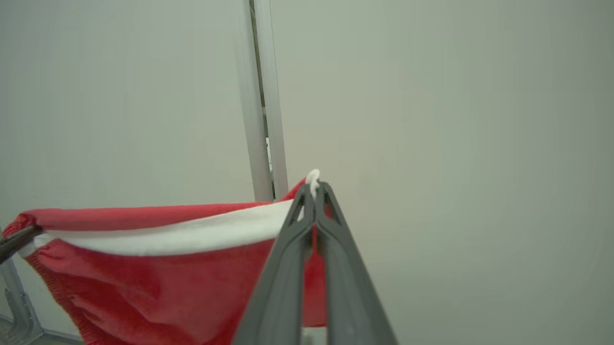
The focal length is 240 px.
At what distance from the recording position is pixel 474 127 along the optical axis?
0.406 metres

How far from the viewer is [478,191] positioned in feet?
1.370

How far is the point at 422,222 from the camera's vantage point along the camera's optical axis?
1.461 feet

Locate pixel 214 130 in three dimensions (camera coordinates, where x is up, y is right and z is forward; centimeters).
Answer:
(9.0, -20.1, 51.3)

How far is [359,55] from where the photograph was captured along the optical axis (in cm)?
42.5

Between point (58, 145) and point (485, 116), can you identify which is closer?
point (485, 116)

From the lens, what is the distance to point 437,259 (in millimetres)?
453

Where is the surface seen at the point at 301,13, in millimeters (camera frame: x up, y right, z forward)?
(294, -11, 434)

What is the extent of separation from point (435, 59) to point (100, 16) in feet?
2.369

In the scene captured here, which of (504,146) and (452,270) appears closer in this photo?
(504,146)

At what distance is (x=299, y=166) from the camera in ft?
1.565

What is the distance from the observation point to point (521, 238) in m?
0.418

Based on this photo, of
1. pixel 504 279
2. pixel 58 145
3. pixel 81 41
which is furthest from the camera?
pixel 58 145

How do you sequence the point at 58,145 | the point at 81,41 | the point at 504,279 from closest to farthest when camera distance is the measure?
the point at 504,279
the point at 81,41
the point at 58,145

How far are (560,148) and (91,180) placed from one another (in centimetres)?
102.2

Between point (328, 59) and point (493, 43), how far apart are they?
274mm

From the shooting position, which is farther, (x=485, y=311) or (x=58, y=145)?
(x=58, y=145)

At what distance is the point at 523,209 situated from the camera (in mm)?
409

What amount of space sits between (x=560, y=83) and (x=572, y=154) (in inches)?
4.77

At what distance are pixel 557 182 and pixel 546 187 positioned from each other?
1.9 cm

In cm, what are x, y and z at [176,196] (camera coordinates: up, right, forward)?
(-5.9, -31.3, 56.4)

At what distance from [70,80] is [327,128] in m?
0.653

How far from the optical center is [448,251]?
1.464 feet
